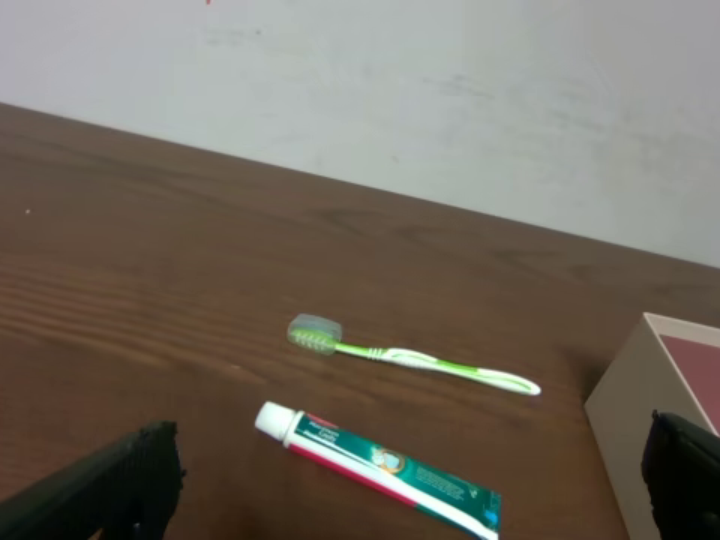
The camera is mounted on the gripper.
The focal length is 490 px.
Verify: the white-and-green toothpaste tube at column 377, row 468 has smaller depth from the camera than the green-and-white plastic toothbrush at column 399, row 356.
yes

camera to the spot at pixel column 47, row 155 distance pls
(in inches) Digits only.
20.3

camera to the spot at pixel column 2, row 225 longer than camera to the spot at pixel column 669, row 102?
no

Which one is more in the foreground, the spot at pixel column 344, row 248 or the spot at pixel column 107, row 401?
spot at pixel column 107, row 401

